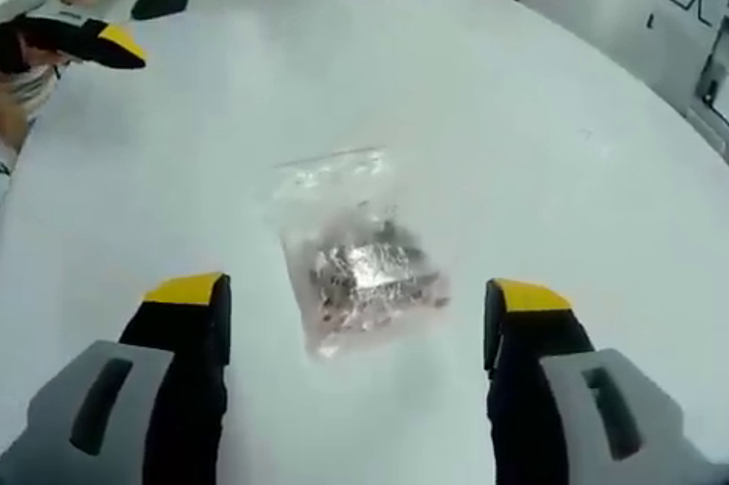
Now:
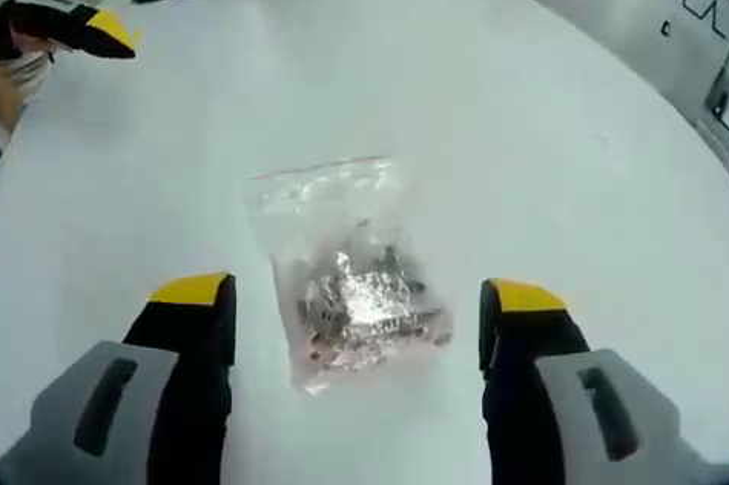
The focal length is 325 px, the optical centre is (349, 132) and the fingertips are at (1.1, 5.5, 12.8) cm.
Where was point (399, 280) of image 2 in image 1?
[398, 248]
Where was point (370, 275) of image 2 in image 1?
[372, 246]
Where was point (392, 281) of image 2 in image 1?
[392, 248]
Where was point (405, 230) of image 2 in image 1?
[401, 208]
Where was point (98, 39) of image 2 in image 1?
[109, 50]
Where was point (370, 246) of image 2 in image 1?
[371, 222]
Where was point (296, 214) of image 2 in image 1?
[303, 198]
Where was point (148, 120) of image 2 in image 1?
[156, 127]
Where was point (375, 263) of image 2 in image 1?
[376, 235]
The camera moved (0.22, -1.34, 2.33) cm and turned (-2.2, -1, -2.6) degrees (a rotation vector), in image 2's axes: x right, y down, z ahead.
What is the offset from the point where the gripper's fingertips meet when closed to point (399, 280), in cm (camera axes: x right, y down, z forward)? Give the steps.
In image 1: (398, 248)
Lens distortion: too large to triangulate
Estimated depth ≈ 13.6 cm
Right of the camera ≈ 2.3 cm
Down from the camera ≈ 6.8 cm
From the fingertips = (right, down, depth) - fingertips = (2.3, 6.8, 13.6) - (1.1, 5.5, 12.8) = (1.2, 1.3, 0.8) cm
Is that point where the fingertips would close? maybe
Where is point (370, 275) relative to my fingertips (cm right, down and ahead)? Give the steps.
In image 1: (372, 246)
Lens distortion: too large to triangulate
Estimated depth ≈ 14.0 cm
Right of the camera ≈ 1.0 cm
Down from the camera ≈ 6.7 cm
From the fingertips = (right, down, depth) - fingertips = (1.0, 6.7, 14.0) - (1.1, 5.5, 12.8) = (-0.1, 1.2, 1.2) cm
Is that point where the fingertips would close? maybe
